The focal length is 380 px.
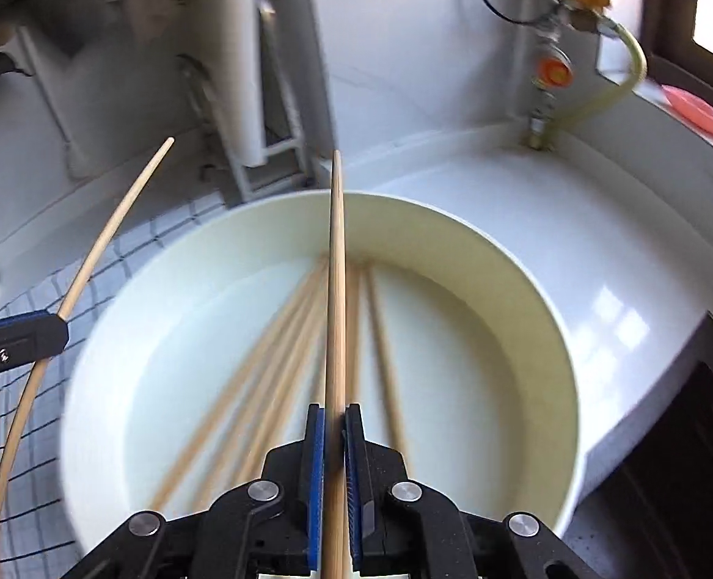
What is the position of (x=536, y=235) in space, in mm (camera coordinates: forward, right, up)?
(339, 177, 57)

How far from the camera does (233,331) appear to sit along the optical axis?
259 mm

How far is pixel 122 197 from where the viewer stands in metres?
0.469

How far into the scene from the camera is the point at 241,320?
26.4 centimetres

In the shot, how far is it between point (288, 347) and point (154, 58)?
1.491ft

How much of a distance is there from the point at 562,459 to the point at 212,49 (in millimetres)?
393

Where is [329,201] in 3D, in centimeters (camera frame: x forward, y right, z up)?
(26.6, -1.9, 6.3)

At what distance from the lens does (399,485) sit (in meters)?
0.075

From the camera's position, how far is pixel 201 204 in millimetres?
359

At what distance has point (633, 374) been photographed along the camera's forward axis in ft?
0.771

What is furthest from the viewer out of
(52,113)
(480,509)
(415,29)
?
(52,113)

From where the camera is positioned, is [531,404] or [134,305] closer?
[531,404]

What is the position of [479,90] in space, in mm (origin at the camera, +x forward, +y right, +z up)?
(389, 148, 240)

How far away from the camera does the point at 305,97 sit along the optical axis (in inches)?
13.33

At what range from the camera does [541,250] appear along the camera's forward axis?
326mm

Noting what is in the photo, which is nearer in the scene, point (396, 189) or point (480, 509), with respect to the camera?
point (480, 509)

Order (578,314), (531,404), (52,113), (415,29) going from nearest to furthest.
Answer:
(531,404) → (578,314) → (415,29) → (52,113)

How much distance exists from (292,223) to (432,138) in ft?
0.710

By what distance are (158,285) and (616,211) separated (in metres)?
0.475

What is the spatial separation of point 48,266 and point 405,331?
48.5cm

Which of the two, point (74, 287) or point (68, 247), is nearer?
point (74, 287)

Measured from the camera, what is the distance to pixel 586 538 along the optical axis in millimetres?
307

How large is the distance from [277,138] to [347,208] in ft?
0.553
